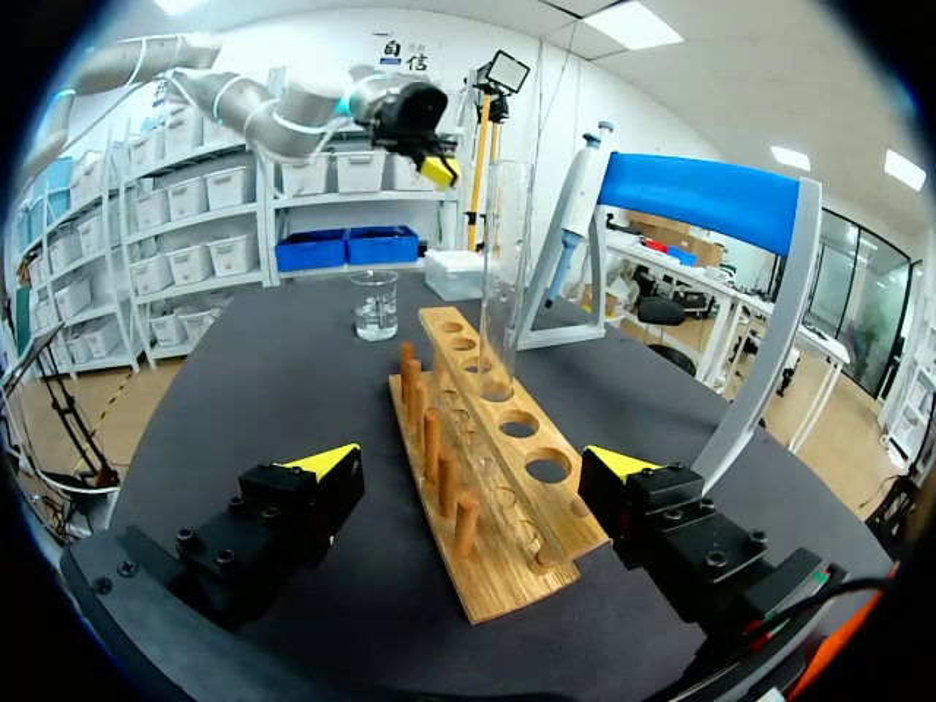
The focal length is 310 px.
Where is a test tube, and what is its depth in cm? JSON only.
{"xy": [508, 215], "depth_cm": 13.1}
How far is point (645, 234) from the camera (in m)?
2.771
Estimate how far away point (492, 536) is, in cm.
16.0
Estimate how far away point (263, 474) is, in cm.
6.7
